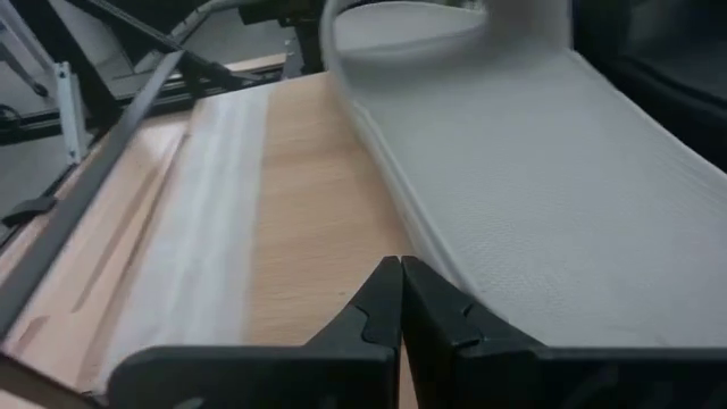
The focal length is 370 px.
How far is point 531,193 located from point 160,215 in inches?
5.86

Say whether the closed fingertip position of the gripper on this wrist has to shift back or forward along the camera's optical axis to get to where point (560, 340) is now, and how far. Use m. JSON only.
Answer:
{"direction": "back", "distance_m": 0.020}

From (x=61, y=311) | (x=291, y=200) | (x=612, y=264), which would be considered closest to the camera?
(x=612, y=264)

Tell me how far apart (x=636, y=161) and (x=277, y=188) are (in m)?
0.135

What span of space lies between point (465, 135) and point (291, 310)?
99 millimetres

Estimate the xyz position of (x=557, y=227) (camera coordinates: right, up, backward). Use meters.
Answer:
(0.060, -0.007, -0.113)

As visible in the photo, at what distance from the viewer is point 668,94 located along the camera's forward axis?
126mm

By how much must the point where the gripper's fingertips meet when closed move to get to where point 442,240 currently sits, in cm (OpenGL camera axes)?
(1.4, 0.8, -0.6)

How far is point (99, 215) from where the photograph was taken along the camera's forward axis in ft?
1.385

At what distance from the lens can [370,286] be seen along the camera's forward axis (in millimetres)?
83

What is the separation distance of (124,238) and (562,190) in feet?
1.352

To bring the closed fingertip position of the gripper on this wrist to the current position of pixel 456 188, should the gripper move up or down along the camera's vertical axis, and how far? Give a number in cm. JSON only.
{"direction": "up", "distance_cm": 2.5}

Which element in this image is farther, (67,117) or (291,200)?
(67,117)

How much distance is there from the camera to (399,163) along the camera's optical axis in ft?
0.490

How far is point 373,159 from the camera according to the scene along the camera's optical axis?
16.1 cm

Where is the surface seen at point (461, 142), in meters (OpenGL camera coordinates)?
(0.040, 0.026, -0.152)

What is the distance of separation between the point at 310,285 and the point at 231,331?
0.027 meters

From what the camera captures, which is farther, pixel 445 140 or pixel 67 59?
pixel 67 59

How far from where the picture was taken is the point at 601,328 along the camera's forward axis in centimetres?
9.0

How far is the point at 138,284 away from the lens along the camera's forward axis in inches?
5.14

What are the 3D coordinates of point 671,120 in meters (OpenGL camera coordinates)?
(0.107, 0.030, -0.127)

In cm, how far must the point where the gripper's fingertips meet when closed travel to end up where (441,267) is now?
1.2

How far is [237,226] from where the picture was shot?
0.475ft

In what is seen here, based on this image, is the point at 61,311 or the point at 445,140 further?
the point at 61,311

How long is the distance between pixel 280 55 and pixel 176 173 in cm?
57.8

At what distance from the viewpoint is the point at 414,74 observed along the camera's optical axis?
19.4 cm

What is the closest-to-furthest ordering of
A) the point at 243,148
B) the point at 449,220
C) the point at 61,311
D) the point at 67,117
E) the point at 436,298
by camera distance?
1. the point at 436,298
2. the point at 449,220
3. the point at 243,148
4. the point at 61,311
5. the point at 67,117
